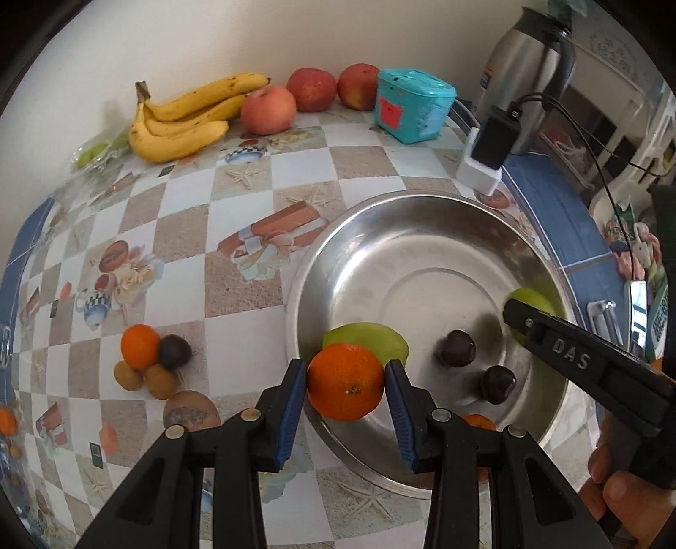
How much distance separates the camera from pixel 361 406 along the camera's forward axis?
0.352 feet

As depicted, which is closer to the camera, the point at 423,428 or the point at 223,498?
the point at 223,498

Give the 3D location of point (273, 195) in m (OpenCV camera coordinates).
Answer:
(-0.066, -0.098, 0.230)

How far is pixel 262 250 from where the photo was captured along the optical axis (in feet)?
0.68

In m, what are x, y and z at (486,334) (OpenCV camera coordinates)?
(0.117, 0.030, 0.187)

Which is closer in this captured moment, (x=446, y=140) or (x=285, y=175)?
(x=285, y=175)

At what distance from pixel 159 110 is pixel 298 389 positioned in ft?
1.34

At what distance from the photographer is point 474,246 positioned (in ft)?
0.70

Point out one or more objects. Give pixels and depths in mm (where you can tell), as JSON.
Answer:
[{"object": "small orange", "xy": [480, 422]}, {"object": "steel flask", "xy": [524, 63]}, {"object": "steel bowl", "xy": [423, 203], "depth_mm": 200}, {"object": "green fruit", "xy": [368, 338], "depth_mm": 150}, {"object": "dark fruit", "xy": [173, 351], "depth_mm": 153}, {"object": "teal box", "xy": [412, 106], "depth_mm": 224}]

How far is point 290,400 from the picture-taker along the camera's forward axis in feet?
0.27

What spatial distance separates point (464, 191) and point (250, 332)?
0.854 feet

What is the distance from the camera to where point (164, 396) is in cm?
14.3

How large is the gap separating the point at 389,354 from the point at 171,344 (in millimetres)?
150

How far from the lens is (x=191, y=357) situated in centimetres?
17.1

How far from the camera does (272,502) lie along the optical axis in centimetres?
13.3

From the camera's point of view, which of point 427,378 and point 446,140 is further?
point 446,140

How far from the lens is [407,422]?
0.242 ft

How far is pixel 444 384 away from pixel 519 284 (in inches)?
4.66
